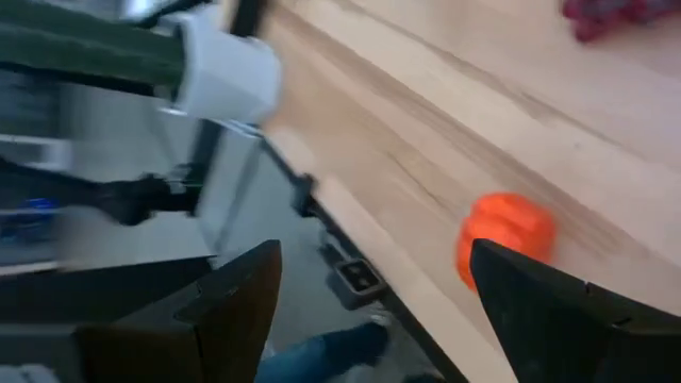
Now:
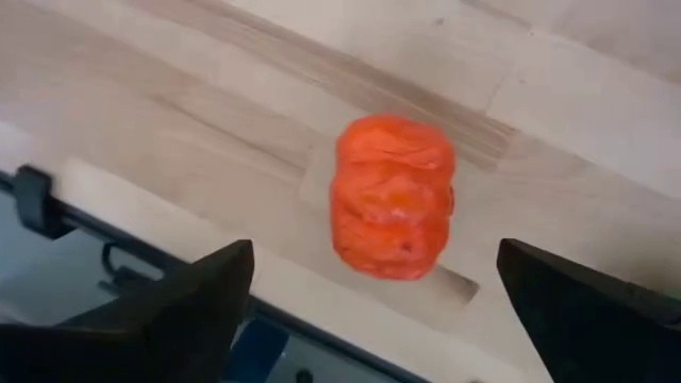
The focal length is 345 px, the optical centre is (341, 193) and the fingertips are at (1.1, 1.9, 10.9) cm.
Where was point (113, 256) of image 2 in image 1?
[327, 237]
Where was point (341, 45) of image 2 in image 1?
[502, 145]
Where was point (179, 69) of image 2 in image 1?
[406, 141]
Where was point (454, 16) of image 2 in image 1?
[588, 143]
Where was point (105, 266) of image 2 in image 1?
[322, 240]
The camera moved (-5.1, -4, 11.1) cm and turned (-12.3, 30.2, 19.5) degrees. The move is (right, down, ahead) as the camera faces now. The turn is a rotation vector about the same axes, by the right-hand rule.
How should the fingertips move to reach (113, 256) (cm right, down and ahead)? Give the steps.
Match in image 1: (327, 237)
Lens distortion: small
Corrected for the turn = (327, 237) rotated by (12.3, -30.2, -19.5) degrees = (131, 201)
Parallax in y = 201 - 256 = -55 px
Pixels from centre = 201 - 193 = 8 px
Depth = (focal length * move down - pixels from centre * move ahead) / parallax = (345 * (-4) - 8 * 11.1) / (-55) = (-1380 - 88.8) / (-55) = -1468.8 / (-55) = 26.7 cm
Right of the camera: about -17.9 cm
Down from the camera: about 5.0 cm
Offset = (right, down, depth) - fingertips = (-17.9, 5.0, 26.7) - (1.1, 1.9, 10.9) = (-19.0, 3.1, 15.8) cm
Between the fingers? no
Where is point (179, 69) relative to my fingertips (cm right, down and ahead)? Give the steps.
Match in image 1: (406, 141)
Lens distortion: small
Corrected for the turn = (406, 141) rotated by (12.3, -30.2, -19.5) degrees = (181, 68)
Parallax in x = 181 - 179 = 2 px, too small to triangulate
Estimated depth: about 21.1 cm
Right of the camera = (x - centre x) * depth / focal length = (179 - 341) * 21.1 / 345 = -9.9 cm
Down from the camera = (y - centre y) * depth / focal length = (69 - 193) * 21.1 / 345 = -7.6 cm
Offset = (right, down, depth) - fingertips = (-9.9, -7.6, 21.1) - (1.1, 1.9, 10.9) = (-11.0, -9.5, 10.2) cm
Between the fingers? no
